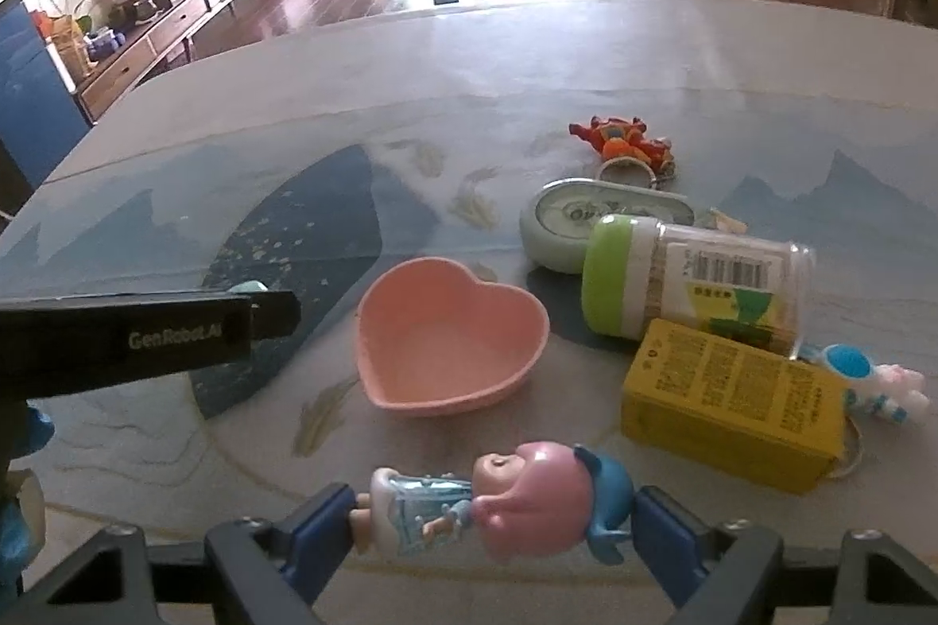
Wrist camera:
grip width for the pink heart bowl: 7.0 centimetres
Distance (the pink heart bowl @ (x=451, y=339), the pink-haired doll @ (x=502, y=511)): 10.0 centimetres
